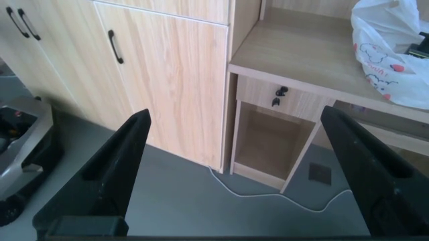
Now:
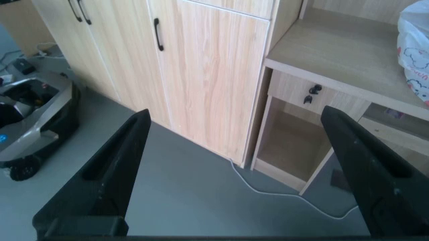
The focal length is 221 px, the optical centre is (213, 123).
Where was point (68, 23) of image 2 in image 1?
[13, 40]
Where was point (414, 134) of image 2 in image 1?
[378, 126]
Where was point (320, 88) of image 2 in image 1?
[286, 90]
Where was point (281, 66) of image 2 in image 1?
[245, 71]
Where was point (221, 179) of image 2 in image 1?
[201, 187]
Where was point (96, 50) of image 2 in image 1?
[51, 67]
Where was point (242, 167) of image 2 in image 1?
[221, 173]
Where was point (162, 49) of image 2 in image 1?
[122, 61]
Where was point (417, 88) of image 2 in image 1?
[376, 82]
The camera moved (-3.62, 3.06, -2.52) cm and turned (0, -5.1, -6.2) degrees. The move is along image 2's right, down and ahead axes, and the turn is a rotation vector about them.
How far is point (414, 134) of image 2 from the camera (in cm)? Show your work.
Same point in image 1: (378, 126)
Lens distortion: small
Without the rotation = (378, 126) rotated by (0, 5.1, 6.2) degrees = (409, 146)
Shift in y = 146 − 134 = 12 px
Pixels from centre = 146 − 123 = 23 px
Depth = (focal length × move down − pixels from centre × move ahead) ÷ shift = (221 × 3.06 − 23 × (-2.52)) ÷ 12 = (676.26 − (-57.96)) ÷ 12 = 734.22 ÷ 12 = 61.2 cm
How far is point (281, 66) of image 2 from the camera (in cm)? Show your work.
Same point in image 1: (245, 71)
Lens distortion: small
Without the rotation = (245, 71) rotated by (0, 5.1, 6.2) degrees = (271, 75)
Shift in x = 271 − 281 = -10 px
Pixels from centre = 271 − 213 = 58 px
Depth = (focal length × move right − pixels from centre × move ahead) ÷ shift = (221 × (-3.62) − 58 × (-2.52)) ÷ (-10) = (-800.02 − (-146.16)) ÷ (-10) = -653.86 ÷ (-10) = 65.4 cm
